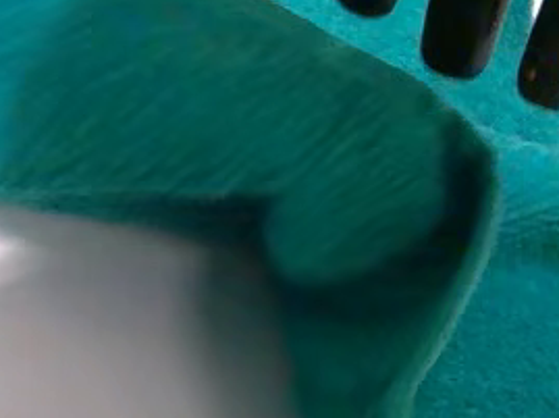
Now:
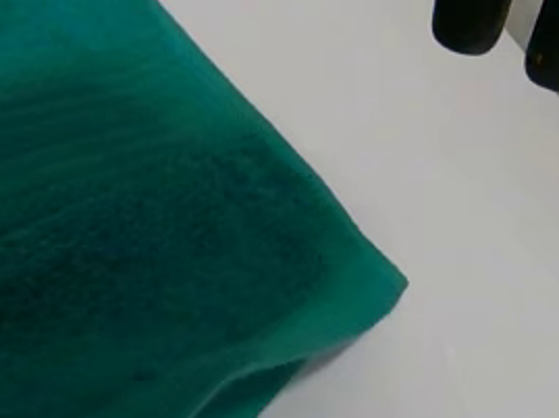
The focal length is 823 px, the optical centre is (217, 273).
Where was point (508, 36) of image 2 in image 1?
out of view
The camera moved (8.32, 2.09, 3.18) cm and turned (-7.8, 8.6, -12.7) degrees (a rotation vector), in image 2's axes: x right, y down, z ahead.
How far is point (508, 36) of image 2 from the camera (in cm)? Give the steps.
Same point in image 1: out of view, so can't triangulate
Depth by eye ≈ 56.7 cm
